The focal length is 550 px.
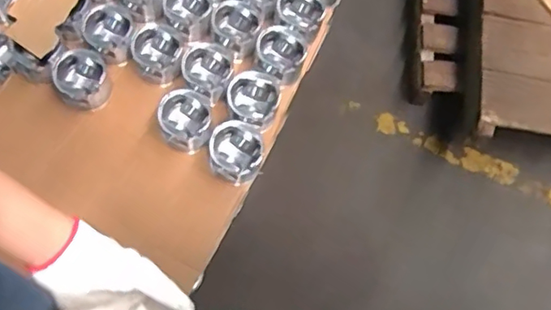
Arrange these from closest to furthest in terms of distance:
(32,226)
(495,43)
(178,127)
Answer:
(32,226) → (178,127) → (495,43)

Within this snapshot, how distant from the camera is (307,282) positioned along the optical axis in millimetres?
1353

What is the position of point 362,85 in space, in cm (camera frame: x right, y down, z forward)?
(25.0, -20.2, 161.3)

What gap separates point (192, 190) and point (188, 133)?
124mm

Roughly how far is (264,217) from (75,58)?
616 millimetres

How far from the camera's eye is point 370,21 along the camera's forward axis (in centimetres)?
174.1

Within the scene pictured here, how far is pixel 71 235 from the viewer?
0.453 m

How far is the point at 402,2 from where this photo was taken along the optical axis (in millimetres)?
1738

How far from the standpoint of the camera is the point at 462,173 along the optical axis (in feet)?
5.066

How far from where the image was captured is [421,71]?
5.122ft

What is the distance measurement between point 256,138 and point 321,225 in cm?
41.4

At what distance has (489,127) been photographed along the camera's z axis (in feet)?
4.544

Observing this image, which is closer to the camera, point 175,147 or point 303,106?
point 175,147

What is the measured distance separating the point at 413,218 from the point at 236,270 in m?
0.497

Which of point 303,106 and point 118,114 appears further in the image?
point 303,106

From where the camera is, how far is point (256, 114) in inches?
45.45

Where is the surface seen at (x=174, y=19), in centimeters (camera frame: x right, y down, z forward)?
(-23.3, -31.1, 123.7)

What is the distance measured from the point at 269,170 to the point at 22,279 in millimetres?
849

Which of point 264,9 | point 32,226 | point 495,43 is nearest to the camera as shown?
point 32,226

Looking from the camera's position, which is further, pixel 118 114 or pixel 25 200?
pixel 118 114

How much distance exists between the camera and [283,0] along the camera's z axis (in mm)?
1305

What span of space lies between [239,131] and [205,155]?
0.373 feet

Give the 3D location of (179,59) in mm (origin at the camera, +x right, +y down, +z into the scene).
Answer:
(-214, -213, 1207)
